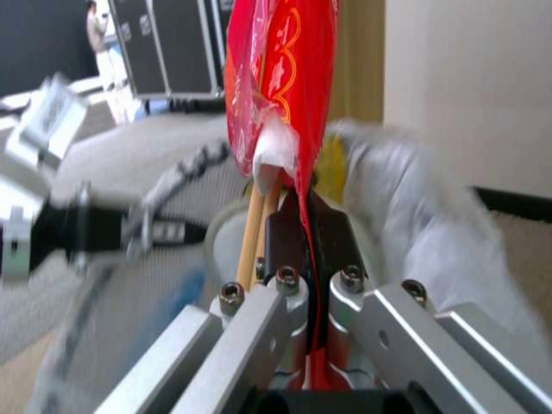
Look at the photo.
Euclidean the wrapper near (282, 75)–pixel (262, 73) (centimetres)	1
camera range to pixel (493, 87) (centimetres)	70
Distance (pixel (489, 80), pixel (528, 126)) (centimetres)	13
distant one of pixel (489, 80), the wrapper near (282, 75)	pixel (489, 80)
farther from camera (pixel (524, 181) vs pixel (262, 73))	pixel (524, 181)
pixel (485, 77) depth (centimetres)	70
